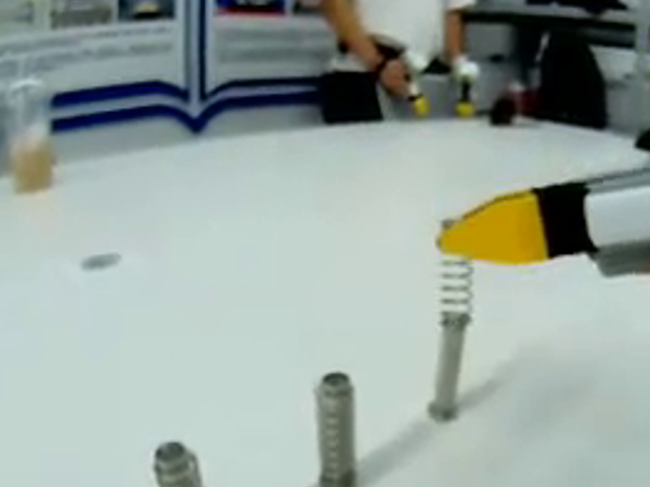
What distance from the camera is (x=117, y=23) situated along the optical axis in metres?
1.93

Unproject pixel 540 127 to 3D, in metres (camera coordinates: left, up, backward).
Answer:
(-0.687, 0.382, -1.561)

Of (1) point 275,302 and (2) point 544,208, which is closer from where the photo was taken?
(2) point 544,208

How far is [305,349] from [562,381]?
0.16 meters

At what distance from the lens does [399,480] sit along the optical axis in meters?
0.22

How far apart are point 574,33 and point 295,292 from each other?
239.4cm

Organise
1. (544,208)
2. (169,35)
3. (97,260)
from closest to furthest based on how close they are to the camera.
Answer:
(544,208), (97,260), (169,35)

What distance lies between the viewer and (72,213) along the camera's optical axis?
61.6 cm

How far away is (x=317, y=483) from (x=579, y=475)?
124 mm

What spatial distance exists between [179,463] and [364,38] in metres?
1.55

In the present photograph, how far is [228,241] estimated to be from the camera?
515 mm

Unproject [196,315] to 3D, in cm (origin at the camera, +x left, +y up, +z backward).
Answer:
(9.4, -5.1, -37.0)

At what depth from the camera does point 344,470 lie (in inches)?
8.27

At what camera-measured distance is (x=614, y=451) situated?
220mm

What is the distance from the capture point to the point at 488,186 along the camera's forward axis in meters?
0.74

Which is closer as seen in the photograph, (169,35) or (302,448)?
(302,448)

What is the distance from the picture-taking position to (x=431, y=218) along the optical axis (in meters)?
0.59

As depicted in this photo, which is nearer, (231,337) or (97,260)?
(231,337)

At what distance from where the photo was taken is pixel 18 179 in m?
0.73

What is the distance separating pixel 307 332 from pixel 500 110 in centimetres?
134.2

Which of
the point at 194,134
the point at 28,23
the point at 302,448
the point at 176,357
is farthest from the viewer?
the point at 194,134

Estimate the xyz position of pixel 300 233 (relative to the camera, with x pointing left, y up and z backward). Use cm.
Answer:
(2.6, 1.0, -54.1)

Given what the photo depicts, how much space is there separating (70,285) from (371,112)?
134.5 cm
